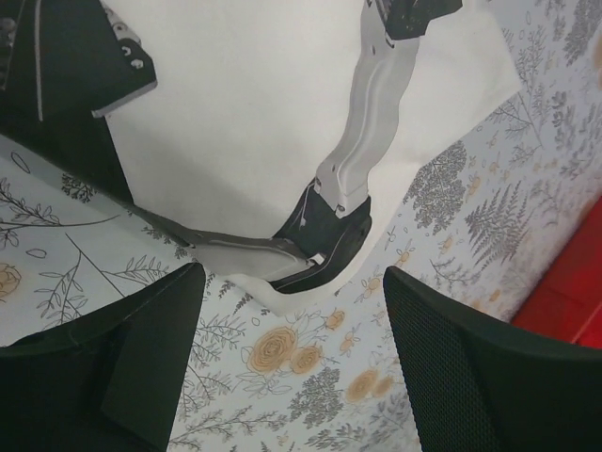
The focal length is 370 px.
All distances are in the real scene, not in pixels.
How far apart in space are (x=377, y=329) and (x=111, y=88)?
290 mm

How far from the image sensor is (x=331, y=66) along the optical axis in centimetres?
16.5

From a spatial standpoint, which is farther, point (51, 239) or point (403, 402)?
point (403, 402)

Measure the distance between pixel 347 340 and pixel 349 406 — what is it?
0.099 metres

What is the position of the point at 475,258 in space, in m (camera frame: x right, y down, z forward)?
(0.194, 0.031, 0.392)

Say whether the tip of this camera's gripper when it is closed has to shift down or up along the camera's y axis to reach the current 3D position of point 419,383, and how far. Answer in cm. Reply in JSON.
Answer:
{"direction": "down", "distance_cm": 2.6}

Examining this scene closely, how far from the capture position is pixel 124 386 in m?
0.083

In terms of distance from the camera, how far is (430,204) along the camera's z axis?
0.302 m

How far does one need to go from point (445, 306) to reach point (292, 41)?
4.74 inches

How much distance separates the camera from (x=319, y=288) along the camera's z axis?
217 mm

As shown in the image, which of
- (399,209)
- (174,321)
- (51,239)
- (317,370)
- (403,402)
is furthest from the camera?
(403,402)

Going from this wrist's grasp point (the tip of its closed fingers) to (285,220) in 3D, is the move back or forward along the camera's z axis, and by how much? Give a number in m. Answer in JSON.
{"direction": "forward", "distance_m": 0.029}

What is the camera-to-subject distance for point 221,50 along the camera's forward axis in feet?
0.464

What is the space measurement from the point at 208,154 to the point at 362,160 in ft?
0.267

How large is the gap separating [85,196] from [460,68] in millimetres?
206

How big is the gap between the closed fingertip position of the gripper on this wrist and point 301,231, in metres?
0.039

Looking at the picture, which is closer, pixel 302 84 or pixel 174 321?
pixel 174 321

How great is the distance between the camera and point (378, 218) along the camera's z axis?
0.221 m

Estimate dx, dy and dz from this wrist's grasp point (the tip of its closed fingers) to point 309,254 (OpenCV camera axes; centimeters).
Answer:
(1.0, -0.5, 3.9)

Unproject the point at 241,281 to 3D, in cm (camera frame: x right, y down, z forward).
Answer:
(-2.8, 2.8, 19.9)

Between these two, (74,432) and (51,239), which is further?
(51,239)

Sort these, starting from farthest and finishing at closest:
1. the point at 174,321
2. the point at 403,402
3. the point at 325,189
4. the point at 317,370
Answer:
the point at 403,402, the point at 317,370, the point at 325,189, the point at 174,321

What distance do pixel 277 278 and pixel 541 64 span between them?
0.974 ft

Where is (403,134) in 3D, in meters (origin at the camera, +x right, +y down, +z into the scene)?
(0.060, -0.052, 0.201)

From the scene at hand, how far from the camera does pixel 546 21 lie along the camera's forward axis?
0.289 metres

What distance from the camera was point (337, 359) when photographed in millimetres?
320

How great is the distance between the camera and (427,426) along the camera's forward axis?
9.9 cm
